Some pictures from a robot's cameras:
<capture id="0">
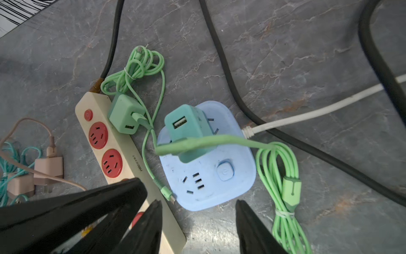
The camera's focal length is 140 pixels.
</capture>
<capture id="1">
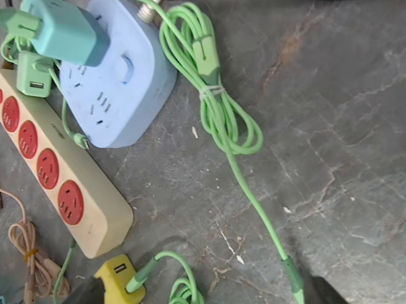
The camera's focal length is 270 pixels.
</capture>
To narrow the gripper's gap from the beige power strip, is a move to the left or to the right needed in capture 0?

Left.

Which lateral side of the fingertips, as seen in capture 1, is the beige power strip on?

Left.

